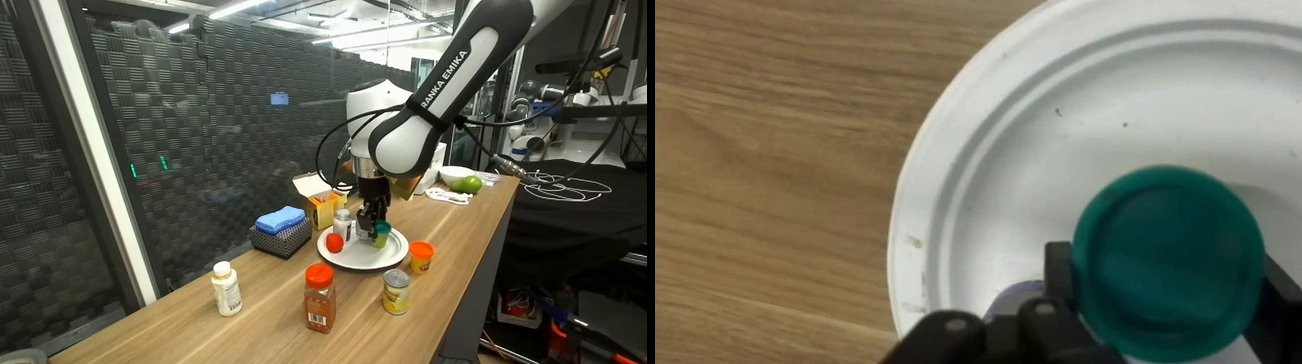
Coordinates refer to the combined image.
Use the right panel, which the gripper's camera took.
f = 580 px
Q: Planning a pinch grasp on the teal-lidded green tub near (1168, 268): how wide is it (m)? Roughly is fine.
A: roughly 0.05 m
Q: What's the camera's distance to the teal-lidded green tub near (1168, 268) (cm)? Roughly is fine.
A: About 15 cm.
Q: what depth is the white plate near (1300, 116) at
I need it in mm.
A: 179 mm from the camera.
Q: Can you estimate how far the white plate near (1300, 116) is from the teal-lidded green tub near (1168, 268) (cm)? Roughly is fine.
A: Looks like 7 cm.
